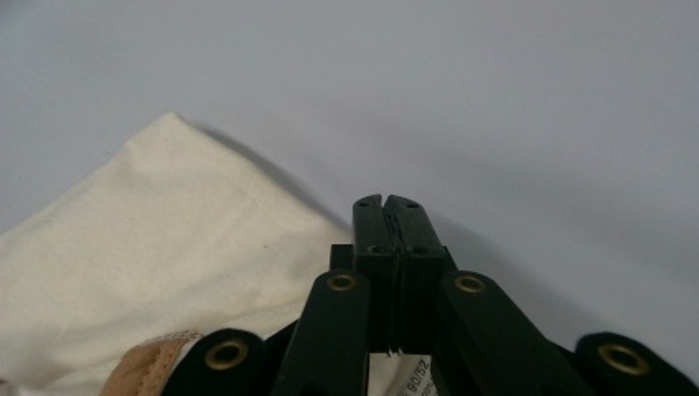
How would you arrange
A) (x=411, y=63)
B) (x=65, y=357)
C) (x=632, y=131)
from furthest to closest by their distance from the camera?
(x=411, y=63)
(x=632, y=131)
(x=65, y=357)

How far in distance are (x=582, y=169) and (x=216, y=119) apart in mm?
156

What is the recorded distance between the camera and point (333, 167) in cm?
14.7

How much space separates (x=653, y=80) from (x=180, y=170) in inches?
7.88

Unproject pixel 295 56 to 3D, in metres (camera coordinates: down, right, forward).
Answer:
(-0.072, -0.027, 0.183)

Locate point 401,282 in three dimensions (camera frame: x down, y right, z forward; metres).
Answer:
(0.018, 0.011, 0.076)

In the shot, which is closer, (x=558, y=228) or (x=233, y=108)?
(x=558, y=228)

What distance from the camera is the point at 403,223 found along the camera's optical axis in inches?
3.42

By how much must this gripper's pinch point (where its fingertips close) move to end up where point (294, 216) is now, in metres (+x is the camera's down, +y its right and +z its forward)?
(0.000, -0.028, 0.014)

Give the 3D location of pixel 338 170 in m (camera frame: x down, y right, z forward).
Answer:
(-0.011, -0.004, 0.146)

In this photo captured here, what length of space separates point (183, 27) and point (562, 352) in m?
0.239

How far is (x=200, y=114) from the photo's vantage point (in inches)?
6.80

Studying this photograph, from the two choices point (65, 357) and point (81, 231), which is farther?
point (81, 231)

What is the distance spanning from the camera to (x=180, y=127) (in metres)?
0.170

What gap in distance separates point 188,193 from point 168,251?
0.031 metres

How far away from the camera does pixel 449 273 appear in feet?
0.242

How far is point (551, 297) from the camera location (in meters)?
0.111

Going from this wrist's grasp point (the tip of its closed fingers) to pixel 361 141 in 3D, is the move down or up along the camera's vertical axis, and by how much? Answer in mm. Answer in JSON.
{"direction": "up", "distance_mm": 31}

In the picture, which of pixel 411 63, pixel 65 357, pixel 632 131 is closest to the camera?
pixel 65 357

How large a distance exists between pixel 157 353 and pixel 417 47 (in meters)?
0.163

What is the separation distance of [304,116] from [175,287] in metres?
0.089

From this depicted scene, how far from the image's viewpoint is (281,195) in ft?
0.460

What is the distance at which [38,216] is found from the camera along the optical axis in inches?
6.19

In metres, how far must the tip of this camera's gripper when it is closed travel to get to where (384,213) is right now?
0.017

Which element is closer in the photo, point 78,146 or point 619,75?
point 619,75

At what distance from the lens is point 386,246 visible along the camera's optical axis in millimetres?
78

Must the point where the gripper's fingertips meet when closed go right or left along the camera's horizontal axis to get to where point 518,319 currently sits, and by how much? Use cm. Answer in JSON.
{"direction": "right", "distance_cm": 1.9}
